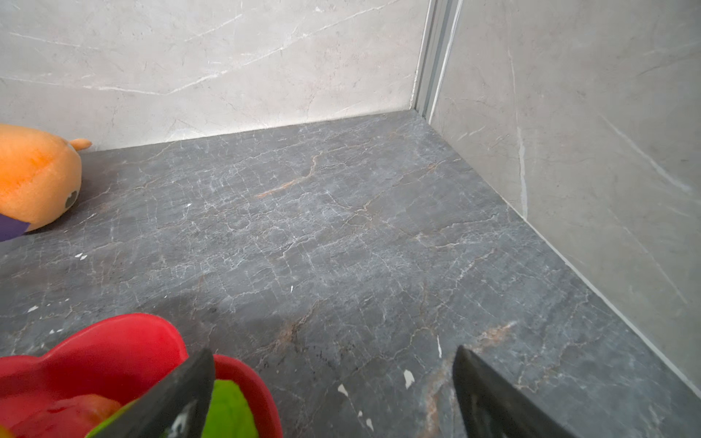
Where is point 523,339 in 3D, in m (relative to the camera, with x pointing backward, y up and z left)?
(-0.190, -0.088, -0.145)

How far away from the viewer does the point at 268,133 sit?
408mm

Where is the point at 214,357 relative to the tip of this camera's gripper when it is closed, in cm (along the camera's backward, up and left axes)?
(-4.7, -2.5, 6.9)

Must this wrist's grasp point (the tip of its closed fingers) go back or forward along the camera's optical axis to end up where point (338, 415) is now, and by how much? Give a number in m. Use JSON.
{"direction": "forward", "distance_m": 0.068}

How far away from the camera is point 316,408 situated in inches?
6.47

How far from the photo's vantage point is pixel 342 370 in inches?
7.05

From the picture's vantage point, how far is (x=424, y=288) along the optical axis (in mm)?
220

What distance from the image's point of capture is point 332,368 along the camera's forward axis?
0.180 meters

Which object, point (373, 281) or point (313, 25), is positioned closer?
point (373, 281)

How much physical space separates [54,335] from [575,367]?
406mm

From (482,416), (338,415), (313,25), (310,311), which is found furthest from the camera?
(313,25)

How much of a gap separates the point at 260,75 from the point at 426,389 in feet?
1.441

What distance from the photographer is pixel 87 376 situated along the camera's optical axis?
0.491ft

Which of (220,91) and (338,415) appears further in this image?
(220,91)

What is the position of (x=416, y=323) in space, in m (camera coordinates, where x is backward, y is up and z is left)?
(-0.200, -0.080, -0.066)

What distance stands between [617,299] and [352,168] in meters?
0.289

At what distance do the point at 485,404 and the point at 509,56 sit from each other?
38.8cm

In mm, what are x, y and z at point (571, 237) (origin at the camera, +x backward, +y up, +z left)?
(-275, -19, -264)

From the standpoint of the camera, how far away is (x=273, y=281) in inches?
8.99

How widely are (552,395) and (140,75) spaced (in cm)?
56.8

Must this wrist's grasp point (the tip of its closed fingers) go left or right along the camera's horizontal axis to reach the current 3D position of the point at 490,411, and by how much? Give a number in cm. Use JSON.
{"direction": "right", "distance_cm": 4.7}

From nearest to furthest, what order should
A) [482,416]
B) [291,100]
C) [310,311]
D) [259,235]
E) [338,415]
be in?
[482,416] < [338,415] < [310,311] < [259,235] < [291,100]

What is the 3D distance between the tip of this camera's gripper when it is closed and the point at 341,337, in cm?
10.7

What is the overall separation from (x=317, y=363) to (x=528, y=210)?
0.320 m

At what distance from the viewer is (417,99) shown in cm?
46.9

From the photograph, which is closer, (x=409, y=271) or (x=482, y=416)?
(x=482, y=416)

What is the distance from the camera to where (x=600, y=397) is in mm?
165
